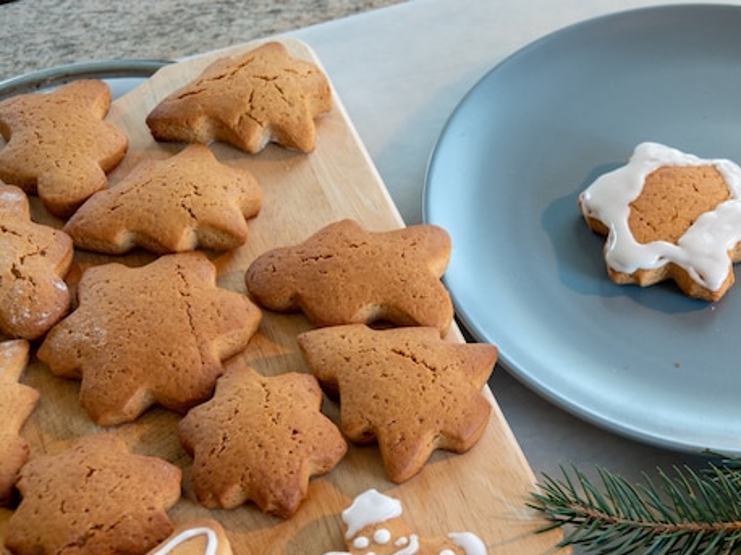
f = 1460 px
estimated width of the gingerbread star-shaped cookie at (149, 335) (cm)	8.1
